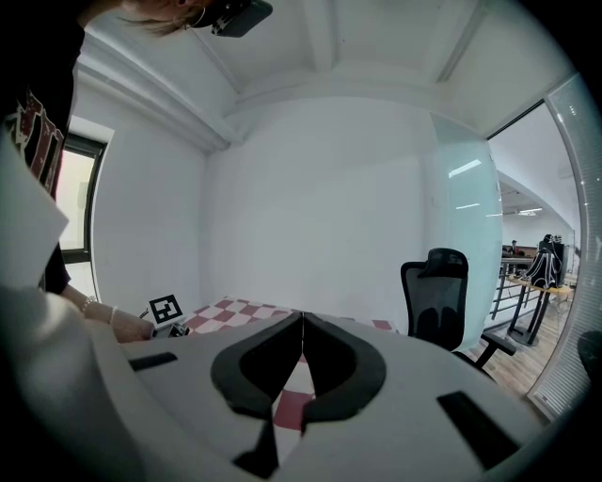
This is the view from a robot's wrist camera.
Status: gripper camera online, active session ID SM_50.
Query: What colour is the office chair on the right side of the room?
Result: The office chair is black.
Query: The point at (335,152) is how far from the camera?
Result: 1057 millimeters
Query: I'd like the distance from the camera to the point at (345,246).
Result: 1074 millimeters
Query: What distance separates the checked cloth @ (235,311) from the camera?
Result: 530 millimeters
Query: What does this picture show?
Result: A wide fisheye view from a gripper with black jaws shows a white-walled room with a checked surface, an office chair, a glass panel and a person at the left.
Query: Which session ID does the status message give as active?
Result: The active session ID is SM_50.
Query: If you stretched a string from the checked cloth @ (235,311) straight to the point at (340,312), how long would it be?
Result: 876 millimeters
